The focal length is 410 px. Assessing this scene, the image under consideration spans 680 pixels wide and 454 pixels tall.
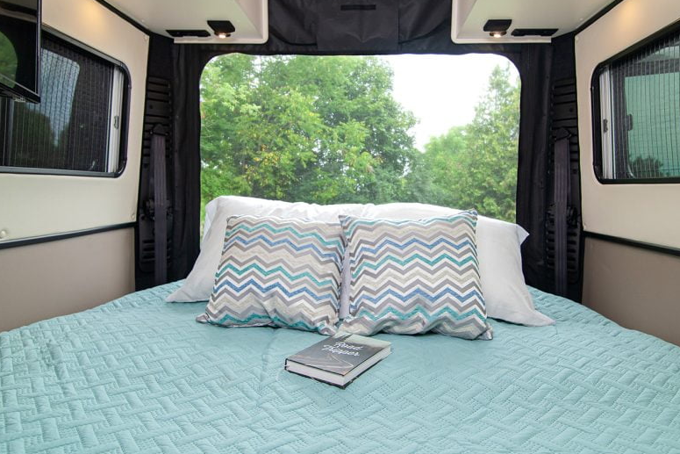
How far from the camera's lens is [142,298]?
188 centimetres

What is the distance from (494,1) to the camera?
1914mm

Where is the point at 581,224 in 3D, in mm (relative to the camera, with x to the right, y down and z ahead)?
(1389, -16, 2266)

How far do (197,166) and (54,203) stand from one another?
84 centimetres

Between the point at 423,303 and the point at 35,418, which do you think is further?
the point at 423,303

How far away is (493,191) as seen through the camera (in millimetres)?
2619

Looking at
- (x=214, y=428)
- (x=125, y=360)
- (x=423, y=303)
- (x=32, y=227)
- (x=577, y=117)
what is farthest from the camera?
(x=577, y=117)

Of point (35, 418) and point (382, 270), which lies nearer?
point (35, 418)

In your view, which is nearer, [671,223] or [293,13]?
[671,223]

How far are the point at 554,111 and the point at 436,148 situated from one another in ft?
2.38

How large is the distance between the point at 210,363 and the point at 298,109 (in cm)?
195

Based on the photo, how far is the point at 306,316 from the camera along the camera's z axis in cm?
147

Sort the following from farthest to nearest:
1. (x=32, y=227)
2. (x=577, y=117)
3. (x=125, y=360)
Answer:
(x=577, y=117) → (x=32, y=227) → (x=125, y=360)

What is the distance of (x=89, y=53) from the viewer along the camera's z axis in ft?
6.88

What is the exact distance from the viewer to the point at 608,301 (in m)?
2.04

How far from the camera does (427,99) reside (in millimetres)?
2629

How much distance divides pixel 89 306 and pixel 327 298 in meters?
1.41

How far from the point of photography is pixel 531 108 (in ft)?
7.88

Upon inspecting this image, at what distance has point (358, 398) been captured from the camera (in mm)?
1007

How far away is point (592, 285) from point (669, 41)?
123cm

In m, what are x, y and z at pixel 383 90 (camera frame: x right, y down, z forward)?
(0.30, -0.91, 2.66)

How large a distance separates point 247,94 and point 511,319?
2.15 metres

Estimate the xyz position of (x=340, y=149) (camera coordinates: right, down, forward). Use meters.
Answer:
(0.01, -0.52, 2.71)
